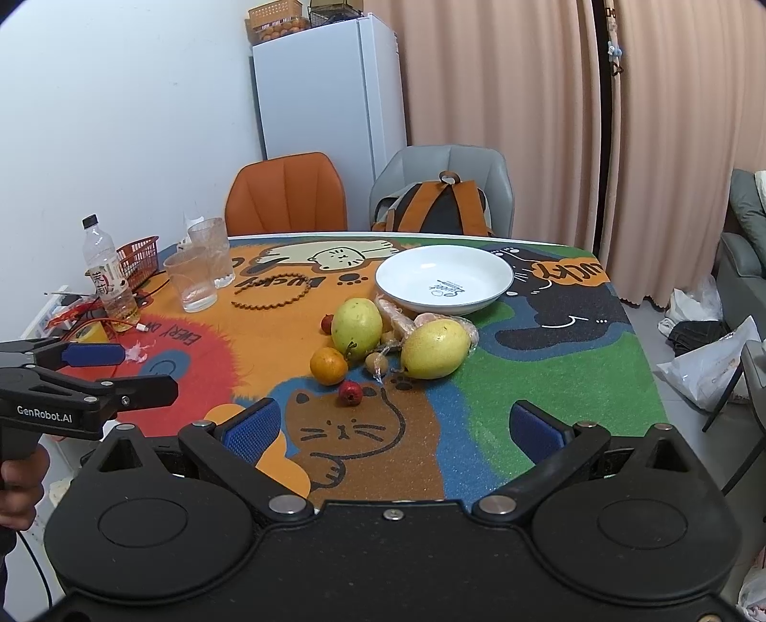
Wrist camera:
Query: Would a block dropped immediately to the image-left of the yellow pear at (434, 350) crowd the space between the yellow pear and the bottle at (99, 251)?
Result: Yes
Query: Tap the bottle at (99, 251) on its side nearest the yellow pear. Does it scoot left or right as the camera sees it?
Result: Left
Query: Measuring distance in pixels from the image's bottom edge, which of the bottle at (99, 251) or the yellow pear is farther?
Result: The bottle
